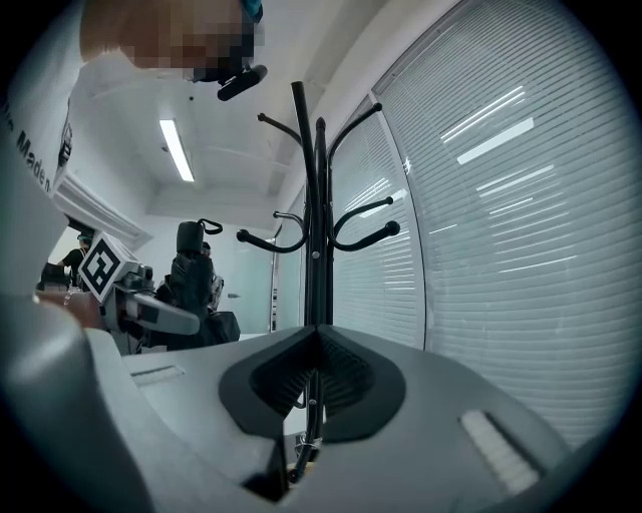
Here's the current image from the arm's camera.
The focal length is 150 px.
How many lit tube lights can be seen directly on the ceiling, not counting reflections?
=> There is one lit tube light on the ceiling.
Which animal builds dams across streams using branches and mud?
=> The beaver builds dams across streams.
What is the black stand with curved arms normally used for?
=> Hanging coats and hats
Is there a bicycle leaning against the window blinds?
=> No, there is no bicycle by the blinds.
Is the gap between the camera and pixel <234, 134> smaller than 100 cm? Format: JSON
=> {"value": false}
